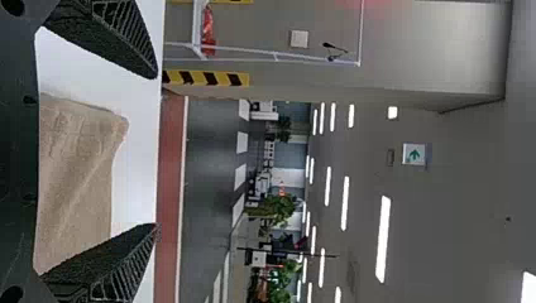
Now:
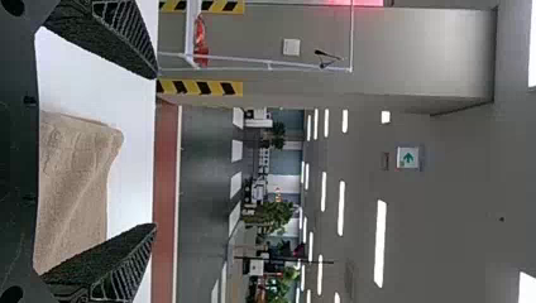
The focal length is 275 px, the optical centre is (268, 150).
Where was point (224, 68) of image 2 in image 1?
[231, 59]
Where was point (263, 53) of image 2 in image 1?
[270, 45]
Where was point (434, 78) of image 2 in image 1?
[444, 74]
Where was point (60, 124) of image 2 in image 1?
[65, 109]
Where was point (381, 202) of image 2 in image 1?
[385, 198]
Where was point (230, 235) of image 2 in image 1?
[233, 227]
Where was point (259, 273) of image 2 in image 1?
[261, 264]
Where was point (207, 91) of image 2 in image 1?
[214, 82]
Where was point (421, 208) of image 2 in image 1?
[426, 206]
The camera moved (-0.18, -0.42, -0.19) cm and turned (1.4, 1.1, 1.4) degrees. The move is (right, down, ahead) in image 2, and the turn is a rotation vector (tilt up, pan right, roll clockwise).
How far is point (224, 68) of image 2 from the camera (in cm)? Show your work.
Same point in image 1: (231, 59)
Lens distortion: small
Corrected for the turn = (231, 59) rotated by (-1.4, -1.1, -1.4) degrees = (224, 67)
Shift in y = 67 - 68 = -1 px, too small to triangulate
Depth by eye ≈ 202.0 cm
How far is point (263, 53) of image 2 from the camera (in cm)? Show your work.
Same point in image 1: (270, 45)
Lens distortion: small
Corrected for the turn = (270, 45) rotated by (-1.4, -1.1, -1.4) degrees = (262, 53)
Shift in x = 262 - 263 = -1 px, too small to triangulate
Depth by eye ≈ 210.7 cm
